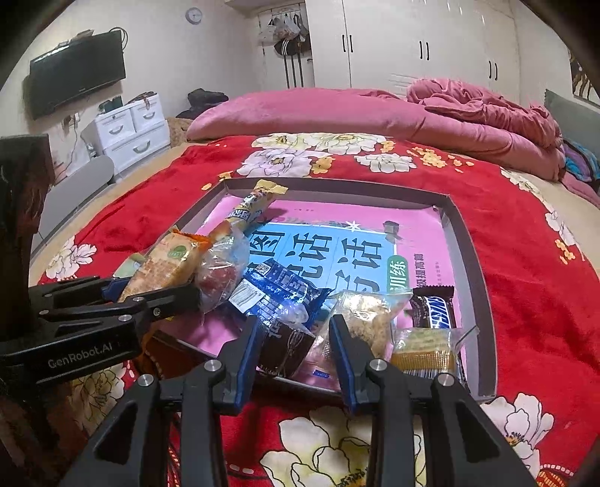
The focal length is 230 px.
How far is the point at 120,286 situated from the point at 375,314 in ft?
0.590

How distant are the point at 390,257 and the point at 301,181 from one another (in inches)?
5.88

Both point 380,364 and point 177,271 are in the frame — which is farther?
point 177,271

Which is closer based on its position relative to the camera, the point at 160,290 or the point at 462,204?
the point at 160,290

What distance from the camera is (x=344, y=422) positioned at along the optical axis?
0.372 feet

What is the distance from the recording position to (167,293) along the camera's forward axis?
12.5cm

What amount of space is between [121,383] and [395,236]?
0.965ft

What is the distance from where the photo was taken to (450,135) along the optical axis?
434 mm

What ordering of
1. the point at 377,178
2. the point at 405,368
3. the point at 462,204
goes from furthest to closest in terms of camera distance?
the point at 377,178 → the point at 462,204 → the point at 405,368

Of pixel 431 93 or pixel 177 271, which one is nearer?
pixel 177 271

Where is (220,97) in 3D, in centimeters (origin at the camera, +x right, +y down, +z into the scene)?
(-74.6, -159.2, 171.5)

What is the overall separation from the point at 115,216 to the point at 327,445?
482 millimetres

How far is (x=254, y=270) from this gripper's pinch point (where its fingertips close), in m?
0.064

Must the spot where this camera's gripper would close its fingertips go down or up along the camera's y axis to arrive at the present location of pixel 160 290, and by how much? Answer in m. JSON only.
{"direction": "up", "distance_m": 0.019}

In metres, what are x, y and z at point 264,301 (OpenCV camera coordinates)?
(-0.022, 0.026, 0.151)

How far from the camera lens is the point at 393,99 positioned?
541mm

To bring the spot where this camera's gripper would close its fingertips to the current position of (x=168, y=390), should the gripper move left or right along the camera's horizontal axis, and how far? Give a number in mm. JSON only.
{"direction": "left", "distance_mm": 46}

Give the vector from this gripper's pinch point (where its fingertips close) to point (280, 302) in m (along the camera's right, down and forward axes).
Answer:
(-0.012, -0.010, 0.019)

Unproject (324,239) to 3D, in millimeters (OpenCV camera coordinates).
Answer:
(27, -23, 229)

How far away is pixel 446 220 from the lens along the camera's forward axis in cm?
21.8

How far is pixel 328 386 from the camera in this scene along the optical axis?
113 millimetres

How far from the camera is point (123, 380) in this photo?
5.24 inches

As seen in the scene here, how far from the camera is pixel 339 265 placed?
0.202 meters

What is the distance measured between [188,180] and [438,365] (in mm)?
459

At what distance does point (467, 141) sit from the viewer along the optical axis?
42.7cm

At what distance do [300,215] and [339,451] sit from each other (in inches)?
9.21

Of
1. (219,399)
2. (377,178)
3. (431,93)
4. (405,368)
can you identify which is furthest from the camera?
(431,93)
